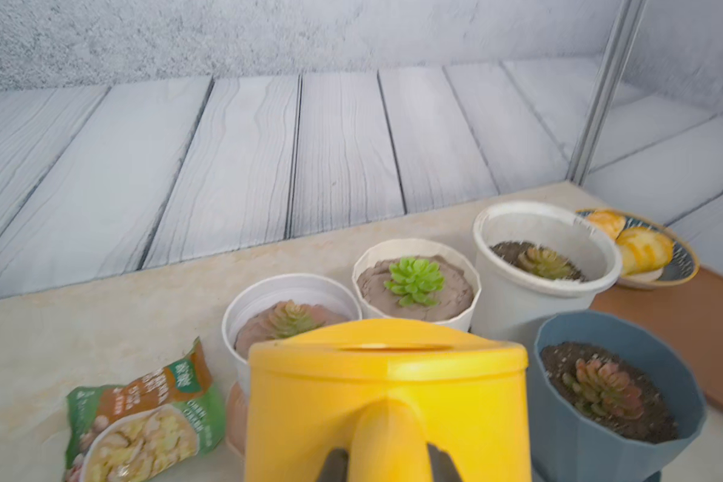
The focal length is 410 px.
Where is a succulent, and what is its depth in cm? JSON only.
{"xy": [611, 398], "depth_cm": 35.6}
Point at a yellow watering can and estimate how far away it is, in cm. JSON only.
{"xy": [388, 461], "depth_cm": 6.4}
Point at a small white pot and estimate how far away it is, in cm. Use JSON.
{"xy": [521, 299], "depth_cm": 43.6}
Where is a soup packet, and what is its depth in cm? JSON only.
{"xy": [141, 425], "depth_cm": 40.1}
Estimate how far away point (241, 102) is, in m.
0.582
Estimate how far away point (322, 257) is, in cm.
64.6
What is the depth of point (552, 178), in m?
0.944
